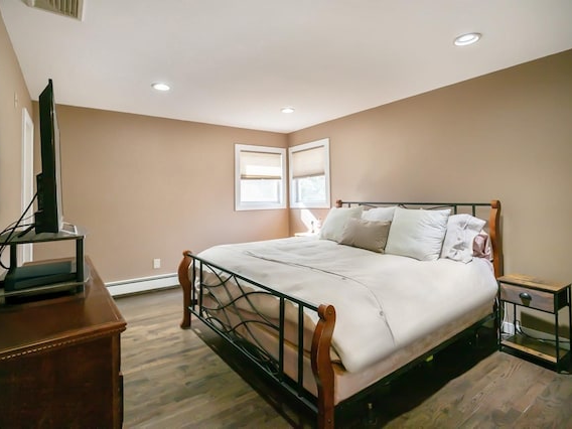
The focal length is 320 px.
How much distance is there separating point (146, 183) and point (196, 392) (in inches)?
113

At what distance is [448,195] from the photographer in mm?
3253

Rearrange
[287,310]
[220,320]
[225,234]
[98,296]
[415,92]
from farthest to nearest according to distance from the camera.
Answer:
1. [225,234]
2. [415,92]
3. [220,320]
4. [287,310]
5. [98,296]

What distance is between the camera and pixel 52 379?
88cm

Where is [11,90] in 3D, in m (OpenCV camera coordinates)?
(-1.91, -0.87, 2.16)

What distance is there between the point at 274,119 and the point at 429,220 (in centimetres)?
251

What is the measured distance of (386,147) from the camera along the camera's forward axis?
385cm

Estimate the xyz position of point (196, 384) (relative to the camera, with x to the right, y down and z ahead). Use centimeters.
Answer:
(-60, 114, 213)

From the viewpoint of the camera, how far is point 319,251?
3010 millimetres

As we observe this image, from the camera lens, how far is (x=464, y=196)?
313cm

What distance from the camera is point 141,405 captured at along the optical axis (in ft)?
6.28

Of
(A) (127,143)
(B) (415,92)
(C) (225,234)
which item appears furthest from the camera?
(C) (225,234)

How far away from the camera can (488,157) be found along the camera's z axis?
2.94 m

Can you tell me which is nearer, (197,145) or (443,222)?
(443,222)

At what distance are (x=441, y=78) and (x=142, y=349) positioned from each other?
3569 millimetres

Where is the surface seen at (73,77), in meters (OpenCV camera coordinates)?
(-1.89, -1.22, 2.78)

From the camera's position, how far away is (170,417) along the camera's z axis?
1.81m

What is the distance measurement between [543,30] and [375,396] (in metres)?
2.63

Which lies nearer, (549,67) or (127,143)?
(549,67)

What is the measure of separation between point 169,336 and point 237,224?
2.30 meters

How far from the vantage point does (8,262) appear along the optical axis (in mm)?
2122

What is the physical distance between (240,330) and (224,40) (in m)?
2.07

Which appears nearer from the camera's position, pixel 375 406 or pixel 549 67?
pixel 375 406
